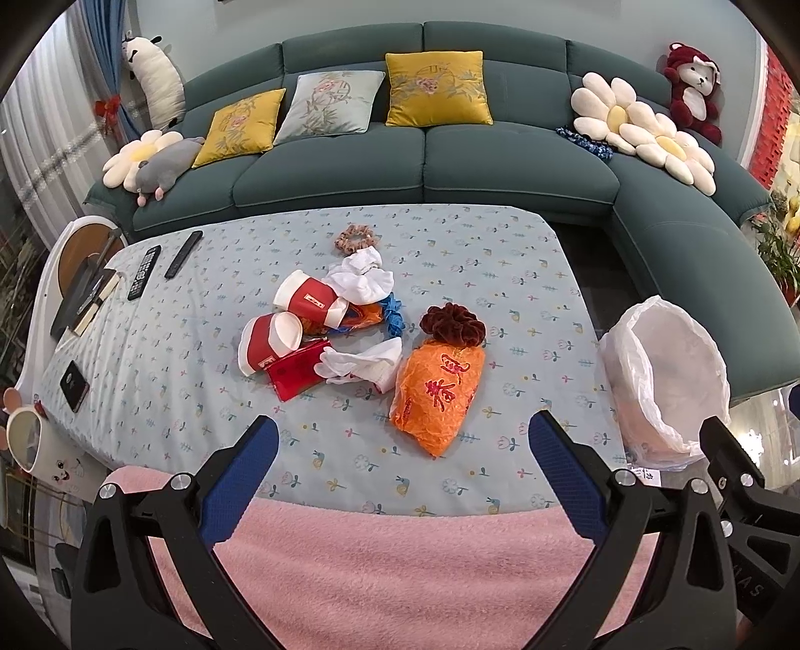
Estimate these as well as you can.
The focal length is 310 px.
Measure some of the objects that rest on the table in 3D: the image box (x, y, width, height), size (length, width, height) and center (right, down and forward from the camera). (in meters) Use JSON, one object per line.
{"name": "orange plastic bag", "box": [390, 339, 95, 117], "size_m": [0.131, 0.080, 0.035], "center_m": [0.041, 0.071, 0.335]}
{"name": "red paper cup", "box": [238, 312, 64, 64], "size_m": [0.088, 0.072, 0.069], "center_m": [-0.169, 0.024, 0.368]}
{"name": "red paper cup", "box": [274, 270, 74, 58], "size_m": [0.079, 0.065, 0.082], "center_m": [-0.106, -0.028, 0.394]}

